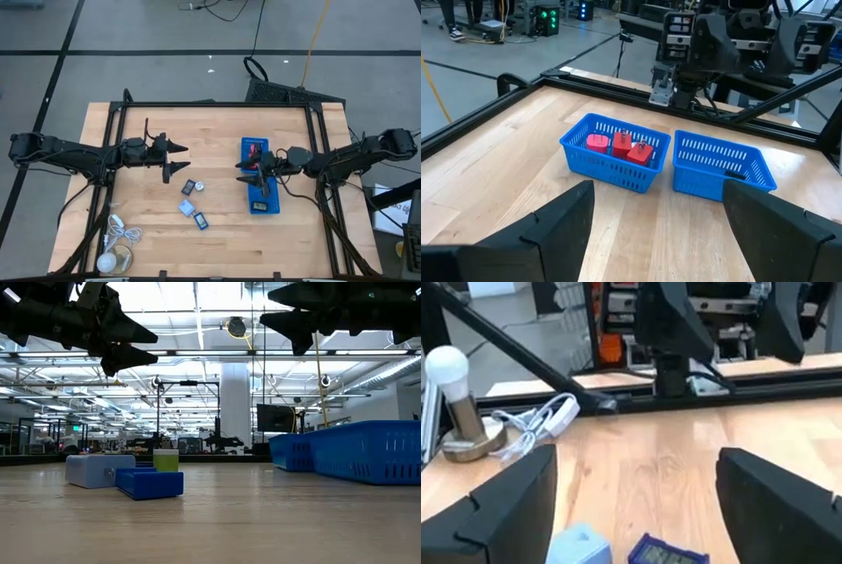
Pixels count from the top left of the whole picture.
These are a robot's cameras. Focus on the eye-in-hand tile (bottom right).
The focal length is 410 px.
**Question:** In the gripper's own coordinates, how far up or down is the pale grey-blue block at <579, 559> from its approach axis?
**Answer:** Nudge it 197 mm down.

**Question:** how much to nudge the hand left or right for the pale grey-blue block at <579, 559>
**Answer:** It's 25 mm to the left.

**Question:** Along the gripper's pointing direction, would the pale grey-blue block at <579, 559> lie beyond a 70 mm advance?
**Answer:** Yes.

